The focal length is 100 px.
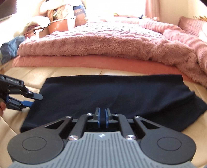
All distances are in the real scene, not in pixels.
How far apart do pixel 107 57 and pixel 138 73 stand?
0.517 feet

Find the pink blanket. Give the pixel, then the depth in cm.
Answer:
[103, 44], 40.5 cm

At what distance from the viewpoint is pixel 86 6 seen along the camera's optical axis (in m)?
1.716

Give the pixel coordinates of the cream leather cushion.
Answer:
(193, 131)

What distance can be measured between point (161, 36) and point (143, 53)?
2.589ft

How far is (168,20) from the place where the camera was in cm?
134.8

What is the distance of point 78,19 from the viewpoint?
1.834 meters

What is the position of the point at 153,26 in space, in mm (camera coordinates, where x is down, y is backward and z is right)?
(-888, -1070, 747)

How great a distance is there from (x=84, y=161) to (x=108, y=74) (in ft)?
1.079

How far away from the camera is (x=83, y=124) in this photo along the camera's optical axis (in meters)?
0.077

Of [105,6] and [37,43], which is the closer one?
[37,43]

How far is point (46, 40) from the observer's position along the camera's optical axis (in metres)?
0.486

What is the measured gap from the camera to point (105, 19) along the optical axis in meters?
1.773

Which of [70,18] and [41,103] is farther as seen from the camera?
[70,18]

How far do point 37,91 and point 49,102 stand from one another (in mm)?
147

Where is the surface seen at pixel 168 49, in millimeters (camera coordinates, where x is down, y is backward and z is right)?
(-161, -327, 285)

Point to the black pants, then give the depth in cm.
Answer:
(114, 95), 21.5 cm

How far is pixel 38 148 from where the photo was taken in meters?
0.041

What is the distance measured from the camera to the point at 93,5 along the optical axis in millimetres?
1743
